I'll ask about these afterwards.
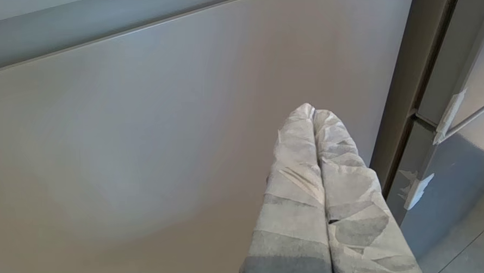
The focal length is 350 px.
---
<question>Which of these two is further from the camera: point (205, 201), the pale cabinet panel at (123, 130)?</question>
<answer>Point (205, 201).</answer>
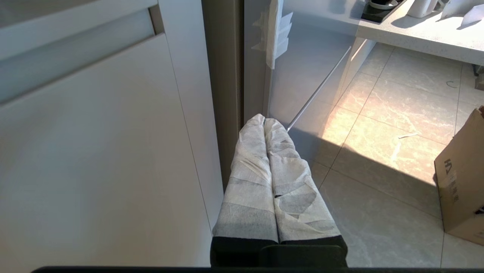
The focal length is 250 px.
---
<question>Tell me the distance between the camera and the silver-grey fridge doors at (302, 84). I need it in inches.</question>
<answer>19.5 inches.</answer>
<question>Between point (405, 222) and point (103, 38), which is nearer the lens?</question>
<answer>Point (103, 38).</answer>
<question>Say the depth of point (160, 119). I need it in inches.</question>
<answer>12.6 inches.</answer>
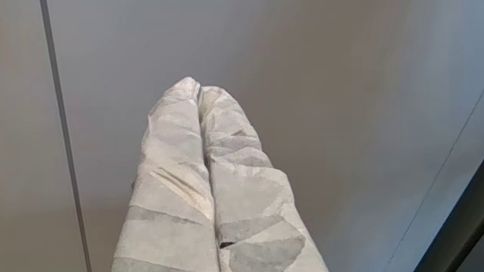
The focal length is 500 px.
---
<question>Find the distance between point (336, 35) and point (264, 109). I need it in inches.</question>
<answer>3.7 inches.</answer>
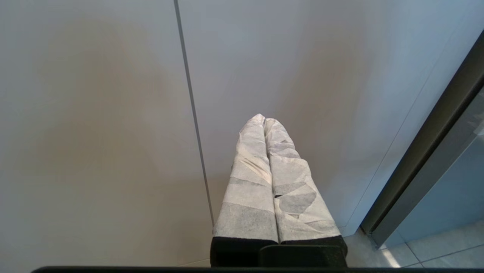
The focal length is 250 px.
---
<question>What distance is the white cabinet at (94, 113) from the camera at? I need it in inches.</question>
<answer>14.3 inches.</answer>
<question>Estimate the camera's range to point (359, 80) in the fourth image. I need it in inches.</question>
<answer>17.3 inches.</answer>
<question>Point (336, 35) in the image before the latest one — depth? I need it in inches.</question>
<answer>18.3 inches.</answer>
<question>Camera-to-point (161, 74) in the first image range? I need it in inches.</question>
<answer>11.9 inches.</answer>
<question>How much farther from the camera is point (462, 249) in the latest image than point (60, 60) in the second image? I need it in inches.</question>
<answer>26.9 inches.</answer>
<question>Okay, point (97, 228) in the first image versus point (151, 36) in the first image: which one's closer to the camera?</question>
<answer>Point (151, 36) in the first image.</answer>
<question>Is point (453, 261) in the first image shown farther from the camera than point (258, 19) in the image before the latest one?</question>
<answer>Yes.</answer>
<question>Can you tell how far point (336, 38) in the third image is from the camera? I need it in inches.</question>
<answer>18.3 inches.</answer>
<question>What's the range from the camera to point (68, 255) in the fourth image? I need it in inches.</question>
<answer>23.4 inches.</answer>
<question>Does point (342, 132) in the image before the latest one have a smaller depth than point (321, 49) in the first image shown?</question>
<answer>No.</answer>
